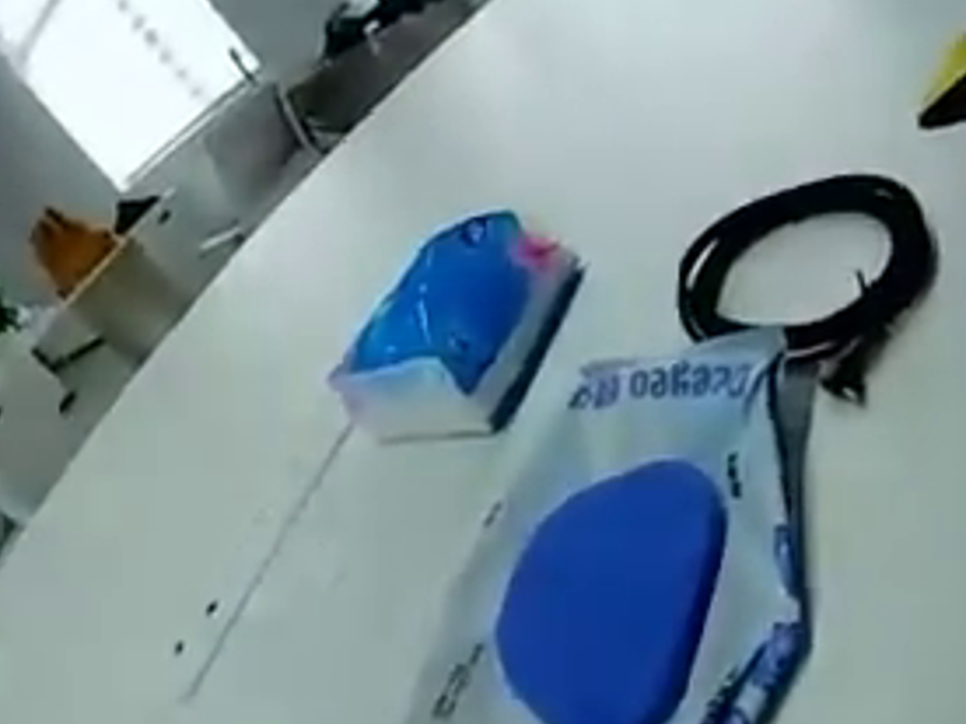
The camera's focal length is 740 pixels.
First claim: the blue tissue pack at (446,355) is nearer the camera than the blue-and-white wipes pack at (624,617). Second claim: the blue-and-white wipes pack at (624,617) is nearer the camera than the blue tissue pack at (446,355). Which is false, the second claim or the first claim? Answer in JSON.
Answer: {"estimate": "the first claim"}
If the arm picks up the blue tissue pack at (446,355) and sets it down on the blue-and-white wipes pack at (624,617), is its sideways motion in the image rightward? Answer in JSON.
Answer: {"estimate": "yes"}
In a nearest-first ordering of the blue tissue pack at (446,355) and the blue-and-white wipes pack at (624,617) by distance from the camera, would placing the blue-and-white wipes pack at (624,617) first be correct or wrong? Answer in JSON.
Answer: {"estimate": "correct"}
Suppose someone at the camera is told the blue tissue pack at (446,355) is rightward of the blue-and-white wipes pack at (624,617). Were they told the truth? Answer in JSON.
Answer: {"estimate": "no"}
